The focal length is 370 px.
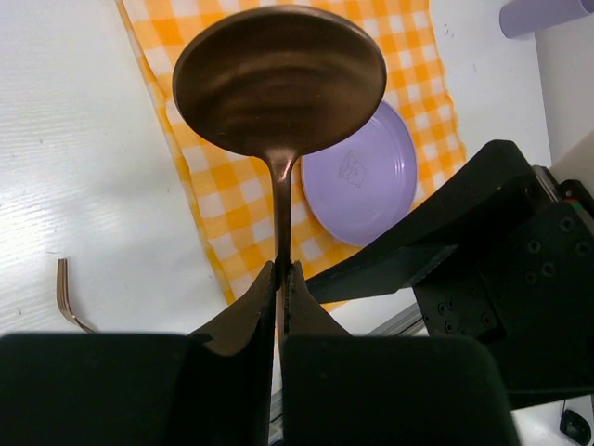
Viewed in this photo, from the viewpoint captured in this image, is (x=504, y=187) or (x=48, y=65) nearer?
(x=504, y=187)

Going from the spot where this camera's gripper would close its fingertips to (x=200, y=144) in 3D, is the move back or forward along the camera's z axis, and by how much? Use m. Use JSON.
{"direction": "forward", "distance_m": 0.223}

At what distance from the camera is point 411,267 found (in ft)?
0.597

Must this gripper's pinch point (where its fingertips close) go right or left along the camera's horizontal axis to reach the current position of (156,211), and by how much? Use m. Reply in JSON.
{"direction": "left", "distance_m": 0.137}

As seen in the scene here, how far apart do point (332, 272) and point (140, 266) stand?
0.837 ft

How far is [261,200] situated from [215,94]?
300 millimetres

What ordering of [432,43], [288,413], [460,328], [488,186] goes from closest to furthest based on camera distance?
[288,413]
[488,186]
[460,328]
[432,43]

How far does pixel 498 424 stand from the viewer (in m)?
0.029

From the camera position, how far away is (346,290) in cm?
18.9

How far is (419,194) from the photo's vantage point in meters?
0.560

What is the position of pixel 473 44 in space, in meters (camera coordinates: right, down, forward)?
(0.313, -0.323, 0.639)

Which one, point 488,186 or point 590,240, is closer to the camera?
point 590,240

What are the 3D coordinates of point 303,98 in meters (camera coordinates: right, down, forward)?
(0.002, -0.042, 0.120)

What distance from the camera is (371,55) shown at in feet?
0.365

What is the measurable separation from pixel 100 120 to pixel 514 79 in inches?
29.35

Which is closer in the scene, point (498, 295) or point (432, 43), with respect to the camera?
point (498, 295)

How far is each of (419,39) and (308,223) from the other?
0.348m

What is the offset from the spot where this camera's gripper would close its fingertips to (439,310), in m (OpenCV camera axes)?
(0.081, 0.028, 0.041)

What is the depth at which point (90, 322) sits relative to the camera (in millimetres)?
341

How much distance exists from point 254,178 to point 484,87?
0.504m

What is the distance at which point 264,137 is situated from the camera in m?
0.130

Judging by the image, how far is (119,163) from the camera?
349mm

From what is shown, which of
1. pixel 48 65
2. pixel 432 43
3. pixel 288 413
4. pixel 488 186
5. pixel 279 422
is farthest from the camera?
pixel 432 43

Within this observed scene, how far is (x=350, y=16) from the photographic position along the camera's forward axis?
1.590ft

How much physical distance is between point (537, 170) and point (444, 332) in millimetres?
90

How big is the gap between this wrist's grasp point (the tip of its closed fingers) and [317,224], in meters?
0.315

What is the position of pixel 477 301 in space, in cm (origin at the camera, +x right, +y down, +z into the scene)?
(8.3, 3.5, 16.7)
